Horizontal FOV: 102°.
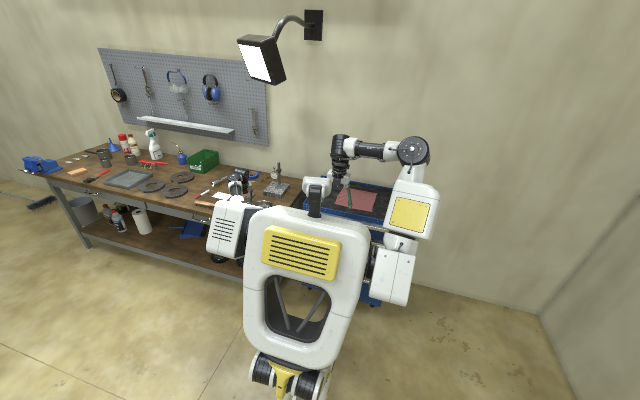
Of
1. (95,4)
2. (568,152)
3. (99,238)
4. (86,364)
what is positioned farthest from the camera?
(99,238)

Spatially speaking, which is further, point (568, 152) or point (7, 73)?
point (7, 73)

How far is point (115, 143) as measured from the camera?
266.2cm

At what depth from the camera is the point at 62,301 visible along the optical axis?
212.7 centimetres

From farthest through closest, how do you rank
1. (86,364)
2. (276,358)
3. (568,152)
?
(86,364) → (568,152) → (276,358)

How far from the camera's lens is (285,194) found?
2.001 m

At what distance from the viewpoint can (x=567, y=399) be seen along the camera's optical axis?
5.640ft

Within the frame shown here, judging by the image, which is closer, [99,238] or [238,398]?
[238,398]

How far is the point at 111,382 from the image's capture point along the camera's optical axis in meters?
1.667

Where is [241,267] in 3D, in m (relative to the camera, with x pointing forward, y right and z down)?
(2.202, -0.668, 0.575)

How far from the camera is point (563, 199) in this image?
1.723m

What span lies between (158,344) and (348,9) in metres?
2.583

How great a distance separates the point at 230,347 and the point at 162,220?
5.026 feet

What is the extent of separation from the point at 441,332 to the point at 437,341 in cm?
9.6

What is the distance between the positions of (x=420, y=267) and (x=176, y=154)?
253.5cm

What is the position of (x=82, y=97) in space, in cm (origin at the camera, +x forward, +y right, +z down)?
(247.3, -227.1, -98.0)

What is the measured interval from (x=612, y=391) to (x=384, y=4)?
8.542ft

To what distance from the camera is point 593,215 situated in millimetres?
1720

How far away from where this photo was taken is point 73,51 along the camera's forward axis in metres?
2.236

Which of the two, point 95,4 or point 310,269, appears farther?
point 95,4

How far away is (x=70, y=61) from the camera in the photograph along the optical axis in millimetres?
2299

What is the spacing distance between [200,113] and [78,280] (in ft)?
6.075

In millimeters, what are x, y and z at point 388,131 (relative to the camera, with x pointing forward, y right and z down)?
(1823, 483, -483)
